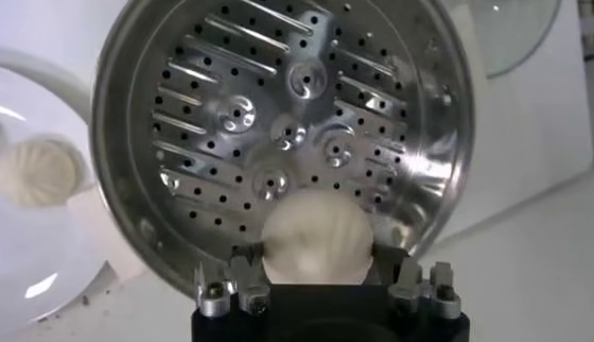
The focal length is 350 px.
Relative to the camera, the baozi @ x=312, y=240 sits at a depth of 22.8 cm.
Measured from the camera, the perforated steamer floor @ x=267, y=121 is 32.3 cm away.
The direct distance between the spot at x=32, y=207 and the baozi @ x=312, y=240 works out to 38.2 cm.
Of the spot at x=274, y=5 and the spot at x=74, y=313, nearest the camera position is the spot at x=274, y=5.
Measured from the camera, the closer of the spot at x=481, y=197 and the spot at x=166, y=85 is the spot at x=166, y=85.
